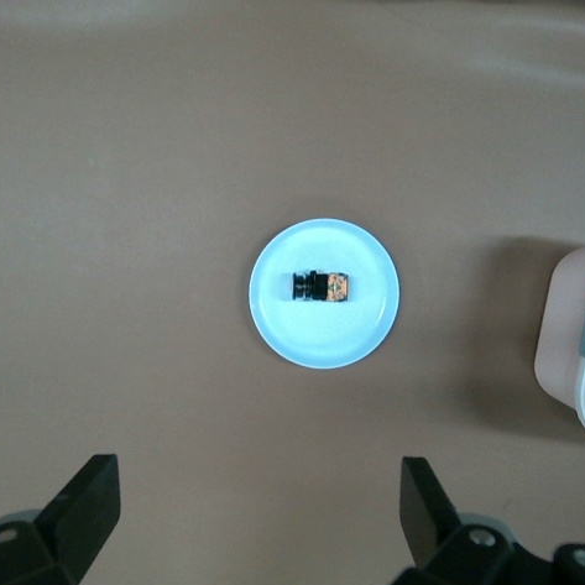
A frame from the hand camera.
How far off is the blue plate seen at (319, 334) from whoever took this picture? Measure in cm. 61.2 cm
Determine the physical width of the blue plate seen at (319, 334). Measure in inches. 7.4 in
